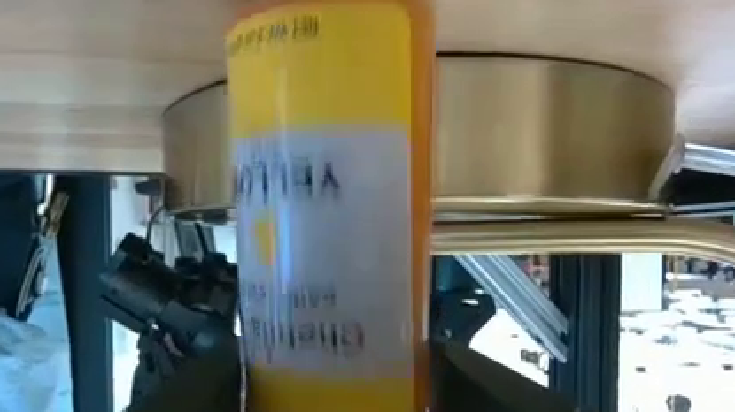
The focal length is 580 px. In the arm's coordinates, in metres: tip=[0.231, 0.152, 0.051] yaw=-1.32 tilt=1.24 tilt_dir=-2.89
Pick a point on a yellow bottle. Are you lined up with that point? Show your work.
Yellow bottle: at (326, 220)
Where the gripper would land, going straight down: (349, 29)
Offset right in the picture ≈ -0.005 m
Offset up in the picture ≈ 0.022 m (measured in the arm's xy plane; from this camera angle, the point appears below the landing spot)
Picture right, in the arm's axes = (cos(yaw), sin(yaw)) = (cos(-1.32), sin(-1.32)) = (0.248, -0.969)
Picture up, in the arm's axes = (-sin(yaw), cos(yaw)) = (0.969, 0.248)
Move = offset right × picture right + offset up × picture up = -0.005 × (0.248, -0.969) + 0.022 × (0.969, 0.248) = (0.020, 0.010) m
Target = tip + move = (0.231, 0.152) + (0.020, 0.010) = (0.251, 0.162) m
Length of the move = √(0.020² + 0.010²) = 0.022 m
Lined up (within 0.02 m)? 0.022 ≥ 0.02, so no
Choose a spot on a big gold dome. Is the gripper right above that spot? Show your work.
Big gold dome: at (525, 131)
Where the gripper would land, going straight down: (349, 29)
Offset right in the picture ≈ 0.040 m
Offset up in the picture ≈ -0.014 m
Picture right, in the arm's axes = (cos(yaw), sin(yaw)) = (cos(-1.32), sin(-1.32)) = (0.248, -0.969)
Picture up, in the arm's axes = (-sin(yaw), cos(yaw)) = (0.969, 0.248)
Move = offset right × picture right + offset up × picture up = 0.040 × (0.248, -0.969) + (-0.014) × (0.969, 0.248) = (-0.004, -0.042) m
Target = tip + move = (0.231, 0.152) + (-0.004, -0.042) = (0.227, 0.110) m
Length of the move = √((-0.004)² + (-0.042)²) = 0.042 m
Lined up (within 0.02 m)? 0.042 ≥ 0.02, so no
